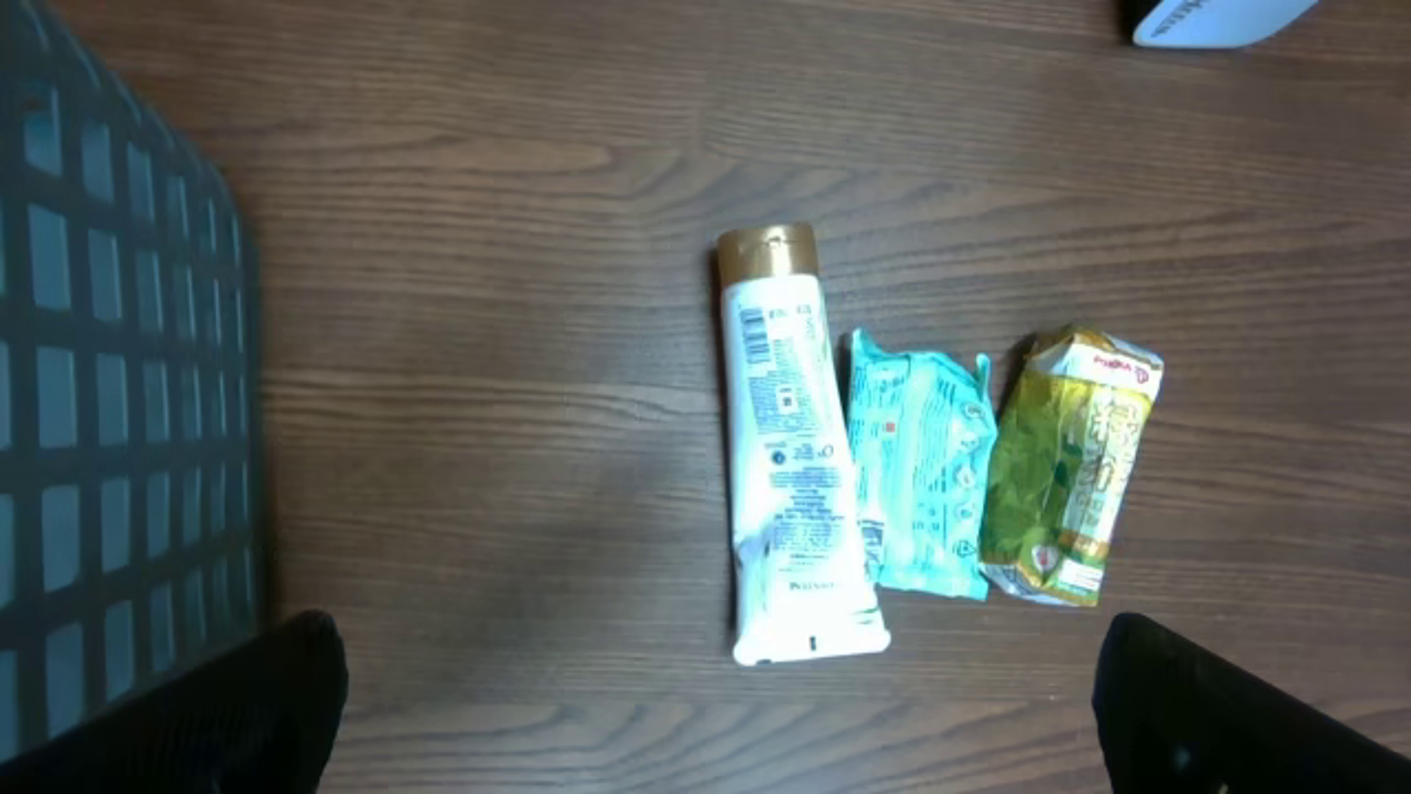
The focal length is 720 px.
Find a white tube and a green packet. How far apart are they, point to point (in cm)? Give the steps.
White tube: at (805, 609), depth ≈ 34.5 cm
Green packet: at (918, 400), depth ≈ 36.2 cm
Gap across the image ≈ 11.7 cm
Depth gap = 36.2 - 34.5 = 1.7 cm
Total distance = sqrt(gap across the image^2 + depth gap^2) = sqrt(11.7^2 + 1.7^2) = 11.8 cm
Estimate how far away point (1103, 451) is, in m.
0.339
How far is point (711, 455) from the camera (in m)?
0.374
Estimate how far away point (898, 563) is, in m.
0.362
